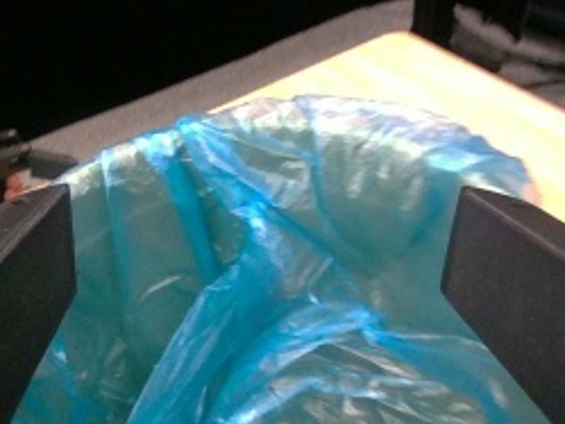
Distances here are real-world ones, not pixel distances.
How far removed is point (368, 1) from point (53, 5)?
899mm

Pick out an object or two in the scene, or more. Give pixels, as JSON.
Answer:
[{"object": "crumpled bag", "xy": [275, 261]}]

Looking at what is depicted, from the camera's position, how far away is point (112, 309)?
219 mm

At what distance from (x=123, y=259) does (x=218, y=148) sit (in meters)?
0.065

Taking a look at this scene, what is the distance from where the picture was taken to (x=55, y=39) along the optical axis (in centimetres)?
101.6

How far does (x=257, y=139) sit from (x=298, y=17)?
4.101 ft

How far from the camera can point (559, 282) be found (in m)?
0.080

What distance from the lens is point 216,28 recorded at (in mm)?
1225

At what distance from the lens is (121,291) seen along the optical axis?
21.8 cm

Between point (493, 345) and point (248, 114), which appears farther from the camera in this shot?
point (248, 114)

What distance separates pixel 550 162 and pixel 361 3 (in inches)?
44.93

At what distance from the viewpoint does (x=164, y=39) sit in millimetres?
1163

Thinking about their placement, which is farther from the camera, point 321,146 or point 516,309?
point 321,146

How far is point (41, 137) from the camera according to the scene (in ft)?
3.753

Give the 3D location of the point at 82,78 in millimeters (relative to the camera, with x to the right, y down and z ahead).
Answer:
(-476, -320, 1110)

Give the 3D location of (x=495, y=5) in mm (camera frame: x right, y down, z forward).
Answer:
(609, -599, 1503)

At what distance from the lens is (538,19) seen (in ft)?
4.837

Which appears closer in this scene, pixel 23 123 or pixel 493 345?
pixel 493 345
